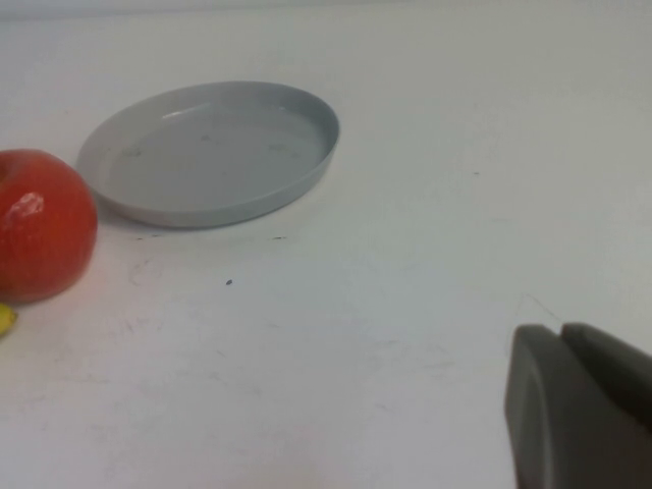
[INFO] Euclidean the grey plate located at 214,153–point 475,435: 28.4 cm.
[INFO] the grey plate located at 214,153 depth estimate: 45.3 cm.
[INFO] point 318,78 camera range: 55.9 cm.
[INFO] point 366,219 depth (from camera): 38.5 cm.
[INFO] point 281,169 depth (from camera): 42.9 cm.
[INFO] point 423,240 depth: 36.4 cm.
[INFO] farther of point 528,354 and point 78,383: Point 78,383.
[INFO] point 475,435 depth (from camera): 25.9 cm.
